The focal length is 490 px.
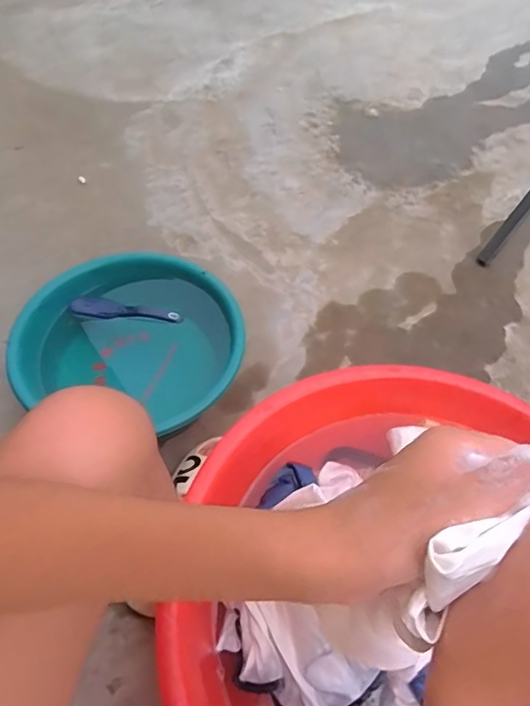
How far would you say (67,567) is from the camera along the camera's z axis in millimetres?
238

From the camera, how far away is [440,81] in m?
1.477

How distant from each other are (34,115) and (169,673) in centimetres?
139.0

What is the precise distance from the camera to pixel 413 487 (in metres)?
0.202

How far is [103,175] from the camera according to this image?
3.938ft

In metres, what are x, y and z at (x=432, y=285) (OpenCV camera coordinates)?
(0.349, -0.141, 1.028)

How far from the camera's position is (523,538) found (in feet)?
0.627

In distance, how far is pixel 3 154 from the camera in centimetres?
120.4

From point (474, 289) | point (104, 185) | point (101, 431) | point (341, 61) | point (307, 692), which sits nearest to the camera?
point (101, 431)

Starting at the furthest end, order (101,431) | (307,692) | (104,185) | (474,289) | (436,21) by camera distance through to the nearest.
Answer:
(436,21) → (104,185) → (474,289) → (307,692) → (101,431)

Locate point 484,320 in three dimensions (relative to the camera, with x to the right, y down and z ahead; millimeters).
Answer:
(437, -66, 986)

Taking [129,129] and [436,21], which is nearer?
[129,129]

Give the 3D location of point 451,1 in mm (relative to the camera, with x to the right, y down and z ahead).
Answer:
(673, -1267, 1782)

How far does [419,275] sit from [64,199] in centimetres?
81.0

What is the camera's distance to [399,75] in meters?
1.486

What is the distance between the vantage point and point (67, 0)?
1661 millimetres

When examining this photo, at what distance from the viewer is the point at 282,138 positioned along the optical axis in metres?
1.284

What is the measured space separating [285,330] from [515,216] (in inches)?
20.96

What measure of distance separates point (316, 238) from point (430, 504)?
0.965 meters

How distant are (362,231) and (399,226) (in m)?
0.088

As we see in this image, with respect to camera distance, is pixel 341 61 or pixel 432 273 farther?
pixel 341 61

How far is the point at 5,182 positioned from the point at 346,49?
1095 mm
